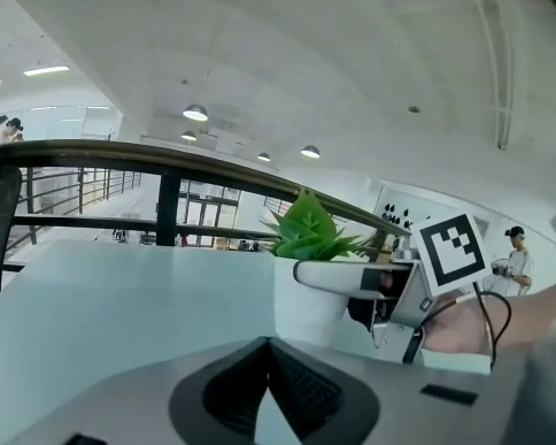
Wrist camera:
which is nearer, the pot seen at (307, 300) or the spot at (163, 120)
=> The pot seen at (307, 300) is nearer the lens.
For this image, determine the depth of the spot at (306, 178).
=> Roughly 6.7 meters.
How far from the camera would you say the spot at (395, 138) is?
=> I'd estimate 3.9 meters.
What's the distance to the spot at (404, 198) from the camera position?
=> 5.2 meters from the camera.
